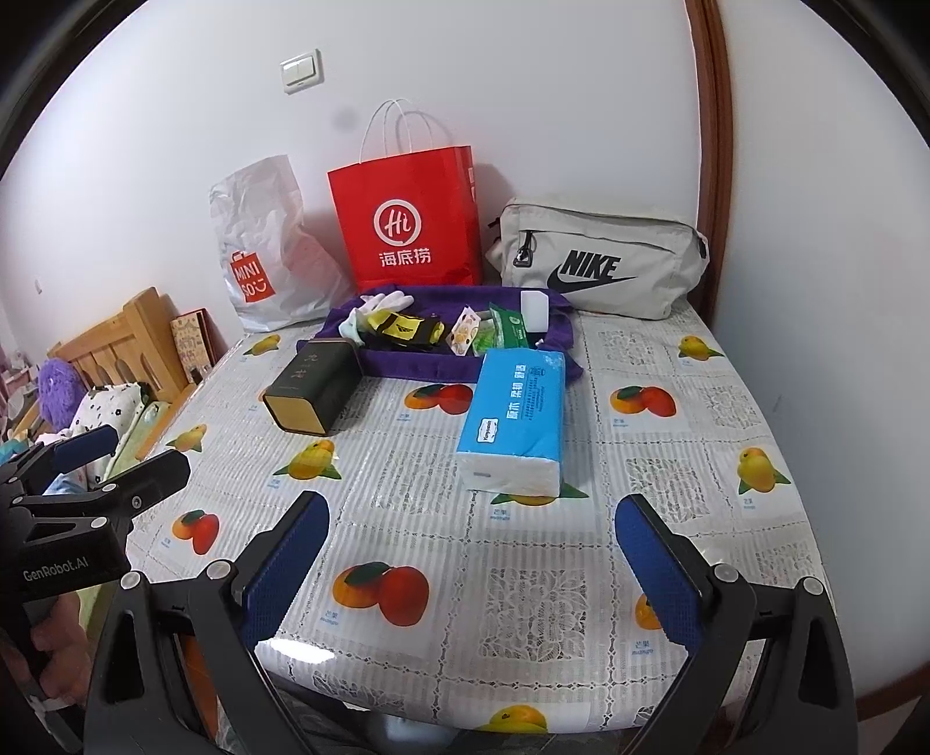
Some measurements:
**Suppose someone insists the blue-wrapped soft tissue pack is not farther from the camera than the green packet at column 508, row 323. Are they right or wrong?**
Right.

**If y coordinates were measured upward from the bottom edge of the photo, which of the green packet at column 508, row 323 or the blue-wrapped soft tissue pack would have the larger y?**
The green packet.

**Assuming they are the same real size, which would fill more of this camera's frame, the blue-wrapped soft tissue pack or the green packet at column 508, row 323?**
The blue-wrapped soft tissue pack.

